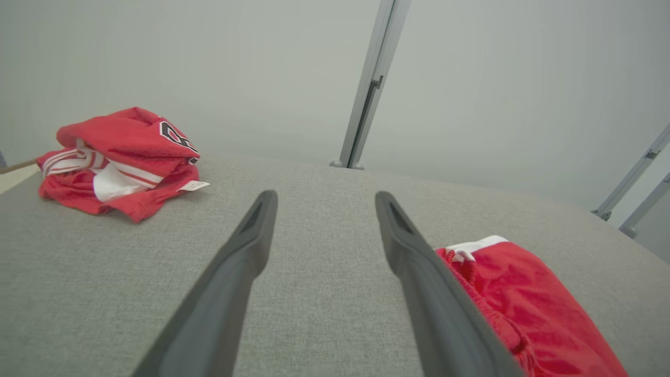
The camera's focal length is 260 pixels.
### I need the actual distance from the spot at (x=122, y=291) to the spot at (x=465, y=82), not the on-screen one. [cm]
80.7 centimeters

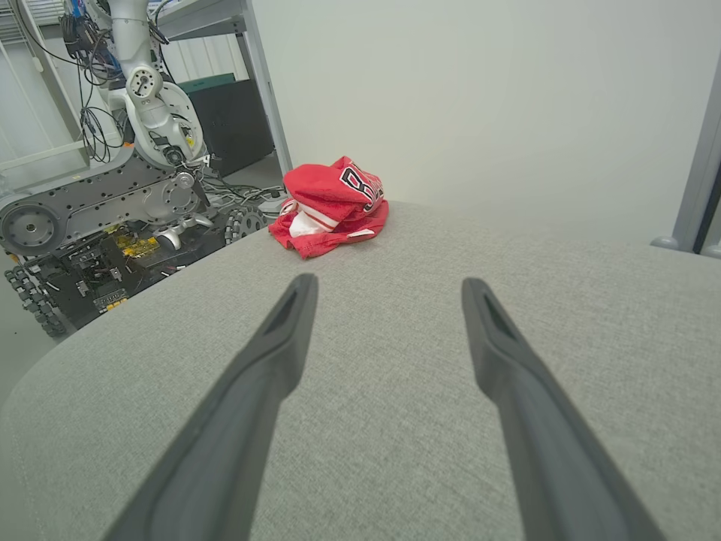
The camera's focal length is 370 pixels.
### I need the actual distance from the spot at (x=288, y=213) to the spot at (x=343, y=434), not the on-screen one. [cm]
32.6 centimeters

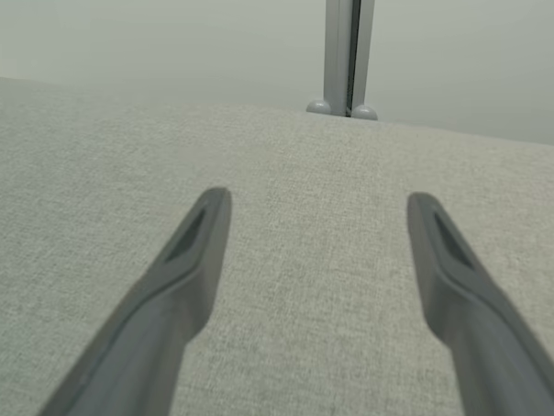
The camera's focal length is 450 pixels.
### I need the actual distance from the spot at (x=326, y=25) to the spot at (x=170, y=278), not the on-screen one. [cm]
59.0 centimeters

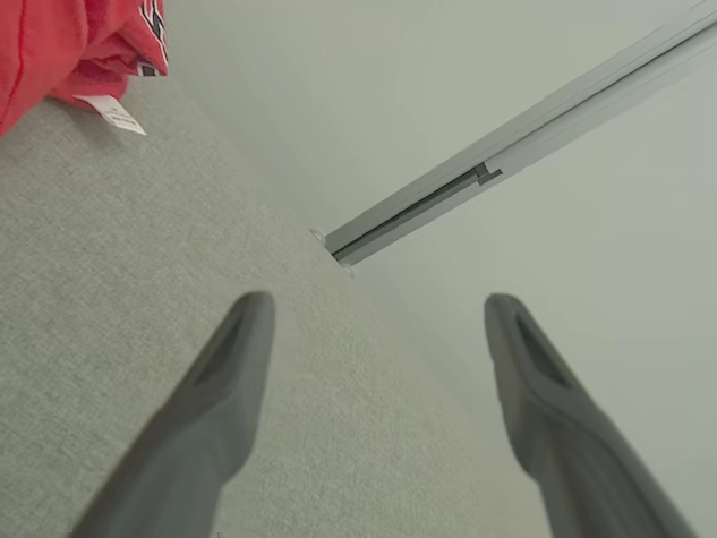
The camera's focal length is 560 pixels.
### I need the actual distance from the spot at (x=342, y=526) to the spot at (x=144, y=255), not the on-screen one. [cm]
17.9 centimeters

